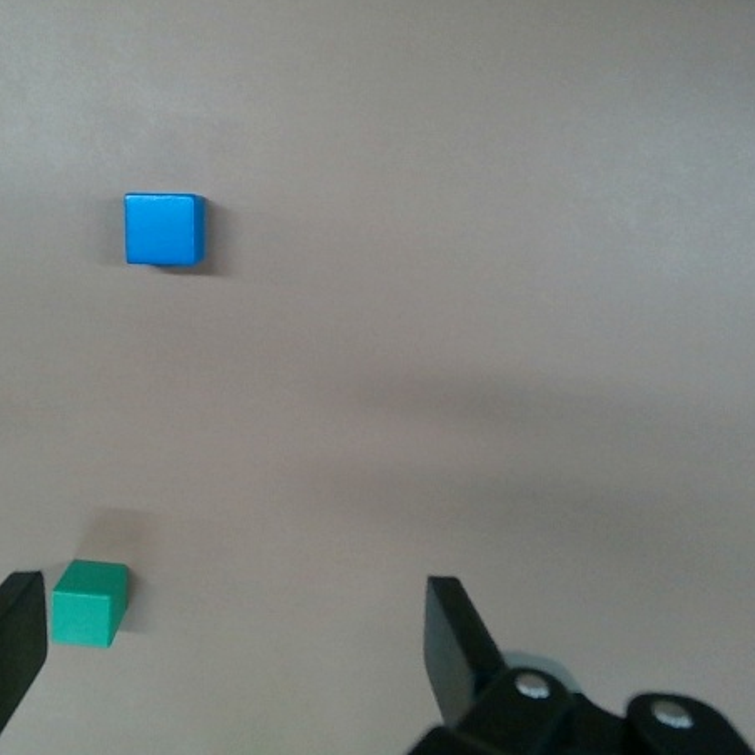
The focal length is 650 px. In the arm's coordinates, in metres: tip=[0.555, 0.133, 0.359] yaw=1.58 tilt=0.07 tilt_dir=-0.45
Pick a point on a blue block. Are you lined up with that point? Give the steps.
Blue block: pixel (164, 221)
Where the gripper would land: (281, 350)
Error right in the picture ≈ -0.080 m
Error up in the picture ≈ 0.102 m
Picture right, in the arm's axes = (cos(yaw), sin(yaw)) = (cos(1.58), sin(1.58)) = (-0.009, 1.000)
Picture up, in the arm's axes = (-sin(yaw), cos(yaw)) = (-1.000, -0.009)
Move = error right × picture right + error up × picture up = -0.080 × (-0.009, 1.000) + 0.102 × (-1.000, -0.009) = (-0.101, -0.081) m
Target = tip + move = (0.555, 0.133) + (-0.101, -0.081) = (0.454, 0.052) m
Distance to move = √((-0.101)² + (-0.081)²) = 0.129 m
Lined up (within 0.02 m)? 0.129 ≥ 0.02, so no
